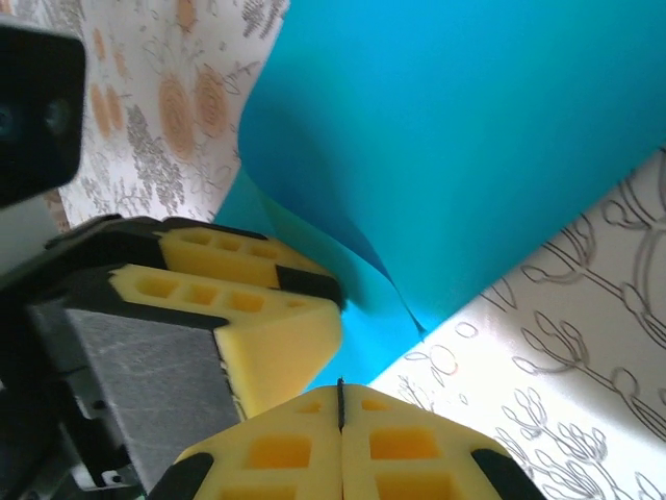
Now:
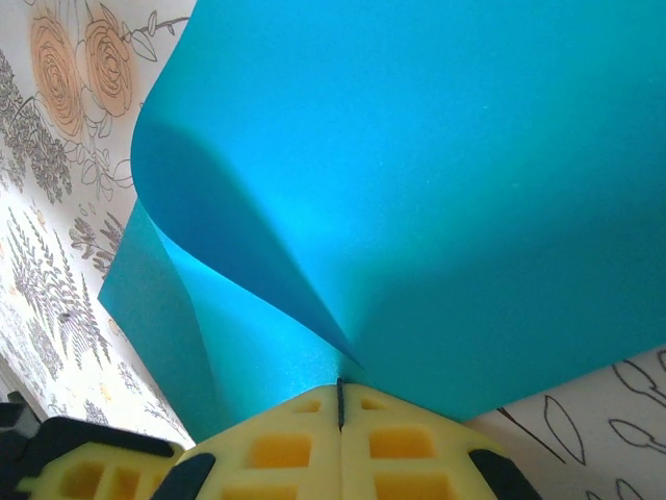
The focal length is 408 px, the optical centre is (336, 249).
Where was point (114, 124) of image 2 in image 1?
[214, 143]
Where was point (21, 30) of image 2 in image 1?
[154, 92]
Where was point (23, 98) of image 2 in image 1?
[152, 139]
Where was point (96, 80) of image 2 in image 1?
[201, 116]
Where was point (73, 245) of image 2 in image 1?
hidden
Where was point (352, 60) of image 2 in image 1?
[350, 70]
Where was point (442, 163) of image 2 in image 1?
[404, 121]
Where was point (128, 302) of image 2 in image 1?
hidden
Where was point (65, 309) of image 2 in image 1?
hidden
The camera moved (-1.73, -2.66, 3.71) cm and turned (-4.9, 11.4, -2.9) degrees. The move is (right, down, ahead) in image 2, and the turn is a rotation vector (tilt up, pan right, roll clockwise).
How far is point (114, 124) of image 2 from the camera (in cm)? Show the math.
Match in image 1: (214, 143)
Lens distortion: small
Without the rotation = (214, 143) rotated by (4.9, -11.4, 2.9) degrees = (121, 85)
Parallax in y = 85 - 124 = -39 px
Pixels from centre = 85 - 249 = -164 px
Depth = (focal length * move down - pixels from centre * move ahead) / parallax = (408 * (-2.66) - (-164) * 3.71) / (-39) = (-1085.28 - (-608.44)) / (-39) = -476.84 / (-39) = 12.2 cm
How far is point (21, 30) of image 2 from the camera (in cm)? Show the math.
Match in image 1: (154, 92)
Lens distortion: small
Without the rotation = (154, 92) rotated by (4.9, -11.4, 2.9) degrees = (46, 15)
Parallax in x = 46 - 21 = 25 px
Pixels from centre = 46 - 336 = -290 px
Depth = (focal length * move right - pixels from centre * move ahead) / parallax = (408 * (-1.73) - (-290) * 3.71) / 25 = (-705.84 - (-1075.9)) / 25 = 370.06 / 25 = 14.8 cm
